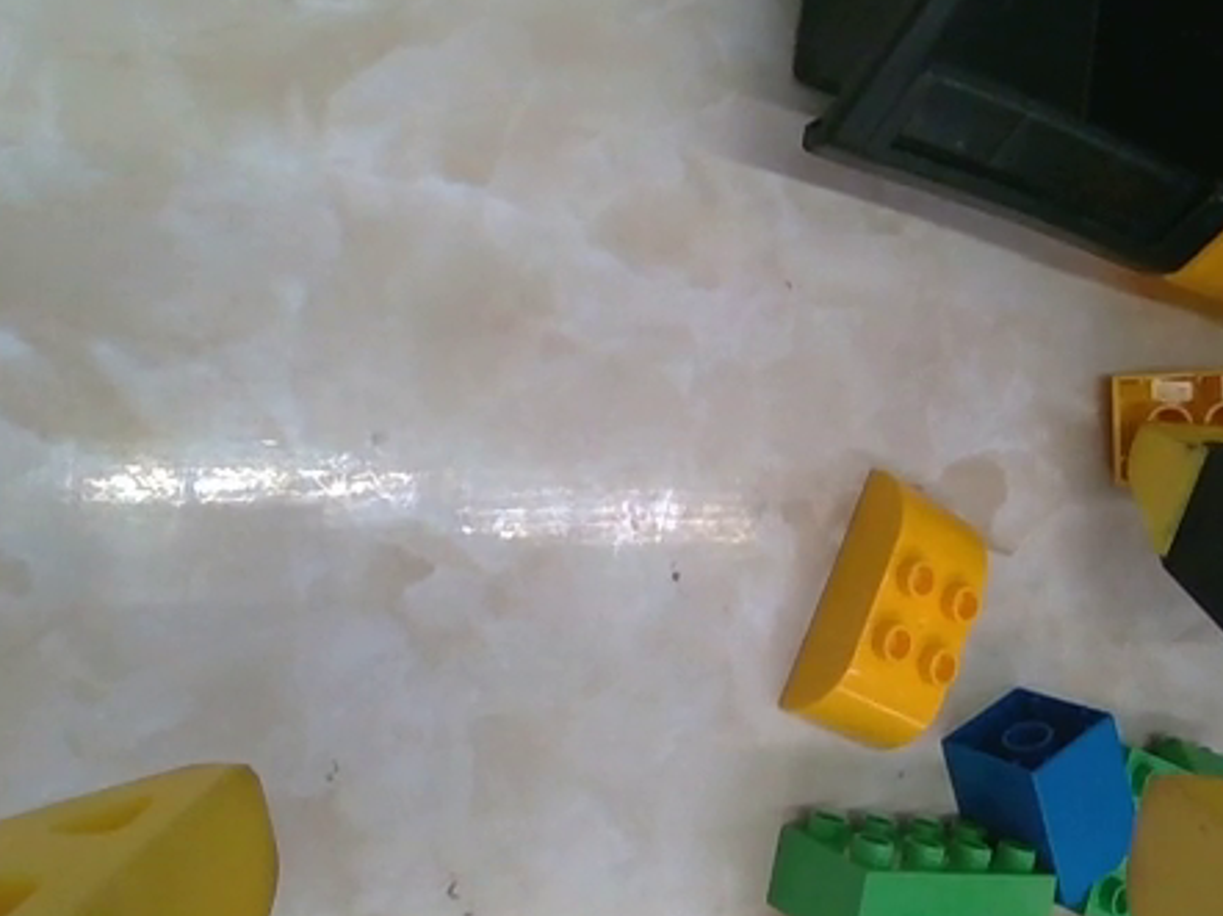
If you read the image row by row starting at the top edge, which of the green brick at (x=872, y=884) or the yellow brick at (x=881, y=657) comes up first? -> the yellow brick
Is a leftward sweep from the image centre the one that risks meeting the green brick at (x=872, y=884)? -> no
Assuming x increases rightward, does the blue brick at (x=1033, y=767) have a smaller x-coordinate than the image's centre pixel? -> no
